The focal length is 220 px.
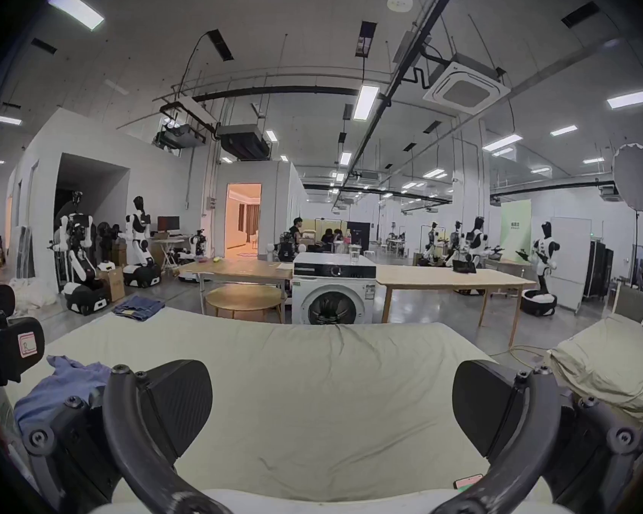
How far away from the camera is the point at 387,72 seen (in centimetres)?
299.8

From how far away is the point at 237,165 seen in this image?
6.10 metres

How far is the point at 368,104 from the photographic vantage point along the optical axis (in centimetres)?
322.1

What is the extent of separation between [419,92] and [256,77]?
170.28 inches

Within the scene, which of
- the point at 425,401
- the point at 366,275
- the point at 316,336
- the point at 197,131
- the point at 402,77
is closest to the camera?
the point at 425,401

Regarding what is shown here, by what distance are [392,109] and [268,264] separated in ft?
22.05

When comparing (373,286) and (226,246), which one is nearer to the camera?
(373,286)

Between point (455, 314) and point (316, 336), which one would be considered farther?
point (455, 314)

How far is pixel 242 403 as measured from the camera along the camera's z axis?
1.667ft

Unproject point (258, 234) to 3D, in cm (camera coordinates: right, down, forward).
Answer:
(-192.5, -69.0, 637.7)

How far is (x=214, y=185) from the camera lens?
5.97 metres

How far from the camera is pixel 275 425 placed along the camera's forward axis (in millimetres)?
446

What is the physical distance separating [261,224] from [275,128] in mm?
4104

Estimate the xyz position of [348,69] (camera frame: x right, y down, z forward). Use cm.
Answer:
(47.1, -359.6, 308.0)

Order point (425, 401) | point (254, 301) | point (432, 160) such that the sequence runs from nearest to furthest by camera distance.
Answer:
point (425, 401) → point (254, 301) → point (432, 160)

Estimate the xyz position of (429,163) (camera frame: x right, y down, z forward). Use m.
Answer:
(4.274, -3.733, 7.361)

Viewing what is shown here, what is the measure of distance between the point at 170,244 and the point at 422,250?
24.361ft

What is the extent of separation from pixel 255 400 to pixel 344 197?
7851 millimetres

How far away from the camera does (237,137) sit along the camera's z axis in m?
4.67

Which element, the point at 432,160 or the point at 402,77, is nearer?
the point at 402,77

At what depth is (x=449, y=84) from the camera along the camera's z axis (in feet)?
6.56

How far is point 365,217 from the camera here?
7.79 metres

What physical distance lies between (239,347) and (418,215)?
7888 millimetres
